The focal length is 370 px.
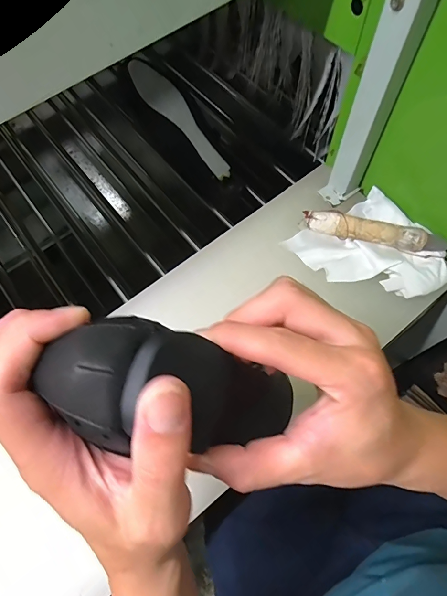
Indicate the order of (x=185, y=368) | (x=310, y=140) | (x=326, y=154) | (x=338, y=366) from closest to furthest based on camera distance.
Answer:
(x=338, y=366) < (x=185, y=368) < (x=326, y=154) < (x=310, y=140)

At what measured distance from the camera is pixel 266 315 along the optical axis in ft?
0.678

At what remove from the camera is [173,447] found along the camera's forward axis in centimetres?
14.5

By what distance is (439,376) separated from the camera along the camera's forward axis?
640 millimetres

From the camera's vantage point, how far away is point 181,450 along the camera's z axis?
0.484 feet

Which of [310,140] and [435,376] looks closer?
[310,140]

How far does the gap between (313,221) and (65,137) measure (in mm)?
776

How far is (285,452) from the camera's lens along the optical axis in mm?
198

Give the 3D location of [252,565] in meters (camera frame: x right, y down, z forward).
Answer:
(0.034, 0.309, 0.423)

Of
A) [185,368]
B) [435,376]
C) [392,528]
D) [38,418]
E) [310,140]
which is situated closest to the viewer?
[38,418]

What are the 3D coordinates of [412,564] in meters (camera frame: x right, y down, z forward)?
(0.168, 0.237, 0.325)

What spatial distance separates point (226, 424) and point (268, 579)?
1.042ft

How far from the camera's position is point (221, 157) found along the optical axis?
555 millimetres

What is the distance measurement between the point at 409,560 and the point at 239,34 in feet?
2.195

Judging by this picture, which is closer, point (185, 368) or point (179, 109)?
point (185, 368)

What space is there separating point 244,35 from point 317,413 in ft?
1.778

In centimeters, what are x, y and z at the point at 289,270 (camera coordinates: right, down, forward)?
(8.2, -3.4, 45.8)

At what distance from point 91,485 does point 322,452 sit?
118 millimetres

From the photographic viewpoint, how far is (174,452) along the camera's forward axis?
0.145 meters

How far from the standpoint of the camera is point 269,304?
8.10 inches

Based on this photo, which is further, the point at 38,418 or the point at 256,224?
the point at 256,224

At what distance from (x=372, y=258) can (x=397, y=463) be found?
0.288 meters

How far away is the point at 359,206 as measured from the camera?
0.483 metres
